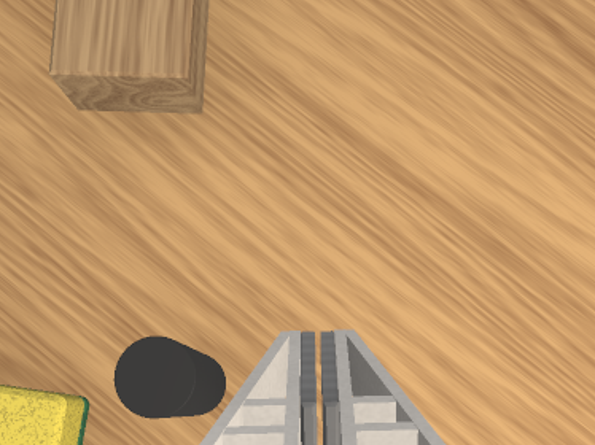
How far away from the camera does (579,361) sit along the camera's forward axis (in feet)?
1.000

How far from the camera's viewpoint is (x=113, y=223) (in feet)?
1.049

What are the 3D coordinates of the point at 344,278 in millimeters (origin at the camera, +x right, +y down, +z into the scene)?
(17, 20, 313)

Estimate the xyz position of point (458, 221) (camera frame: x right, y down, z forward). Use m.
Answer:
(0.059, 0.000, 0.316)

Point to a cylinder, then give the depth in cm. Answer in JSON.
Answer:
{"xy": [167, 379], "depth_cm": 23.2}

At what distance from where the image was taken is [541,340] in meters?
0.307

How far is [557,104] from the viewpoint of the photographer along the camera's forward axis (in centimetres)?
32.5

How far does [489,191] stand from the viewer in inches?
12.54

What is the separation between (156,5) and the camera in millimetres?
296

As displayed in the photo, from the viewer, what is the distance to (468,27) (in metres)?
0.332

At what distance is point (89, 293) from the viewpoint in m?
0.314
